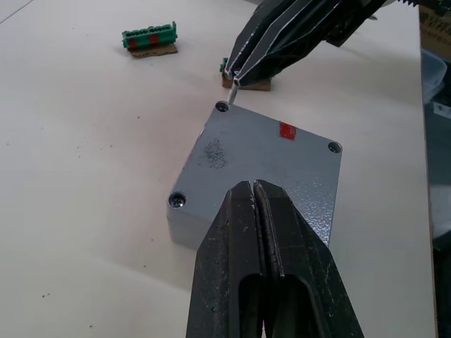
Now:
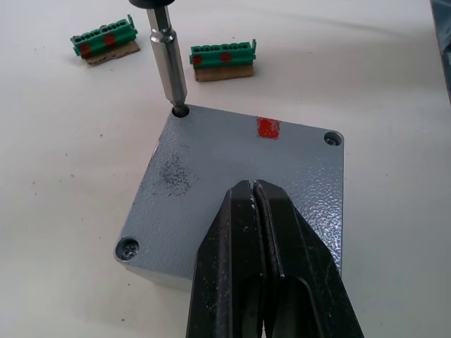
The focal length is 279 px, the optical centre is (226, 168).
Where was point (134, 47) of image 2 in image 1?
[172, 49]
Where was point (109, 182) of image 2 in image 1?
[142, 157]
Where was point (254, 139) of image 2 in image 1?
[275, 138]
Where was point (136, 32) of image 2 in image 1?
[176, 36]
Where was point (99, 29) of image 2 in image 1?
[147, 29]
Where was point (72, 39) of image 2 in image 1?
[123, 33]
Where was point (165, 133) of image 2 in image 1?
[209, 120]
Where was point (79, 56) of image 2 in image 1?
[126, 48]
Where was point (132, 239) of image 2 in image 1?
[180, 193]
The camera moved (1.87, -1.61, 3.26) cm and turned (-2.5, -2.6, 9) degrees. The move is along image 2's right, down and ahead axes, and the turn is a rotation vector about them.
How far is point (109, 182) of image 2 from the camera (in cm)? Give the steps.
Match in image 1: (142, 157)
Lens distortion: small
With the camera's turn undone = (142, 157) rotated by (2.5, 2.6, -9) degrees = (154, 157)
Parallax in x = 154 − 109 = 45 px
Pixels from centre = 154 − 226 = -72 px
Depth = (focal length × move right − pixels from centre × move ahead) ÷ parallax = (279 × 1.87 − (-72) × 3.26) ÷ 45 = (521.73 − (-234.72)) ÷ 45 = 756.45 ÷ 45 = 16.8 cm
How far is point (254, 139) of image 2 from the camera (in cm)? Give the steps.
Match in image 1: (275, 138)
Lens distortion: small
With the camera's turn undone = (275, 138) rotated by (2.5, 2.6, -9) degrees = (282, 117)
Parallax in x = 282 − 254 = 28 px
Pixels from centre = 282 − 226 = 56 px
Depth = (focal length × move right − pixels from centre × move ahead) ÷ parallax = (279 × 1.87 − 56 × 3.26) ÷ 28 = (521.73 − 182.56) ÷ 28 = 339.17 ÷ 28 = 12.1 cm
